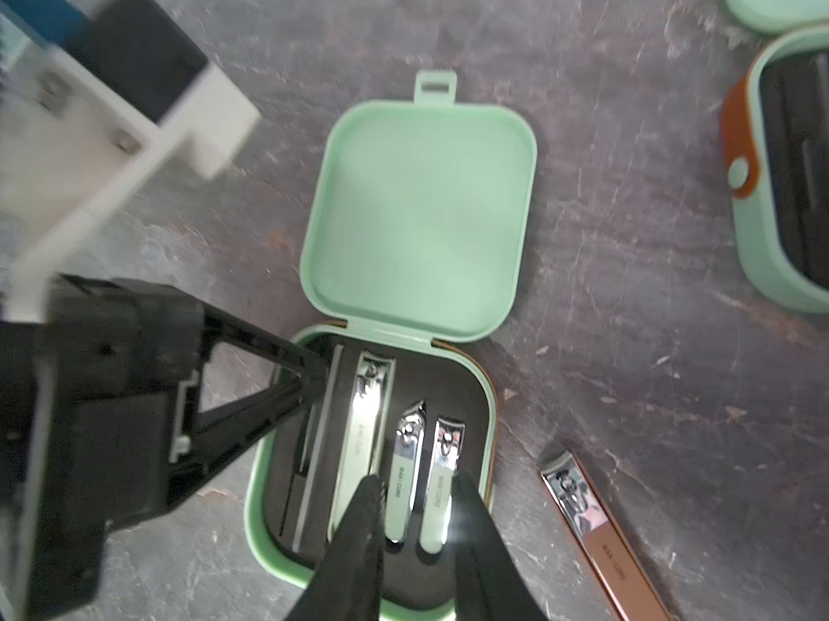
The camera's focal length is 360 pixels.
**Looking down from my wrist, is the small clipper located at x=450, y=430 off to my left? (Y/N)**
N

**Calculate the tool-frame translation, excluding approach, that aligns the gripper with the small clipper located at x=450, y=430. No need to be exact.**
right: 1 cm, then down: 4 cm

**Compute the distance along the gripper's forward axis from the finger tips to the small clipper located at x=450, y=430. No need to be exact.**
about 7 cm

